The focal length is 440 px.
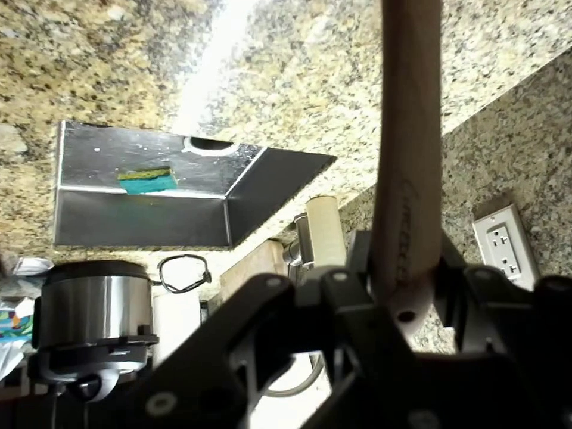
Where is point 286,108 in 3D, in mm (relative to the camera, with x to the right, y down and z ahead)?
(2, -133, 551)

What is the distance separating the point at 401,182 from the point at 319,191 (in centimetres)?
68.3

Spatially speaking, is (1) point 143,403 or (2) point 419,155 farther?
(2) point 419,155

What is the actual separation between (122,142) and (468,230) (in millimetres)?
663

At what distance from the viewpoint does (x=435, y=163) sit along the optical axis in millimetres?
140

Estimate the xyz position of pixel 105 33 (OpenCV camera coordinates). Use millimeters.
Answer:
(-162, -163, 408)

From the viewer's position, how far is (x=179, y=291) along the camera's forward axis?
4.107 ft

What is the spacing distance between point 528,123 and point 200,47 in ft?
1.34

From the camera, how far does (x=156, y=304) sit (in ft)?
4.66

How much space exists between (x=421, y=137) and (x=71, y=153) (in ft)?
2.96

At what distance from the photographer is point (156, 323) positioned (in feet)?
4.59

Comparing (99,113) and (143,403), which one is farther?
(99,113)

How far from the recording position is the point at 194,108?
1.739ft

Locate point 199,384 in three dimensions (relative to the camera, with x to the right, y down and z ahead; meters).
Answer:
(-0.017, 0.033, 0.087)

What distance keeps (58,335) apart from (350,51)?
87.6 cm

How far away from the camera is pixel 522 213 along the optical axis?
0.54m

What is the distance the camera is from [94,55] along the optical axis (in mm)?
433

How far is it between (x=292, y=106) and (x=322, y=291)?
17.98 inches

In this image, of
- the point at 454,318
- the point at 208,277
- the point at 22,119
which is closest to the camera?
the point at 454,318

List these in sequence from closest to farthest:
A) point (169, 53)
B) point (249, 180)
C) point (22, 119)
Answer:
1. point (169, 53)
2. point (22, 119)
3. point (249, 180)

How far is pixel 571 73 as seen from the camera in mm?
489

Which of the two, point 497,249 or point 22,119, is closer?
point 22,119

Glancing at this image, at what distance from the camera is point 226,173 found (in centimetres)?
106.1
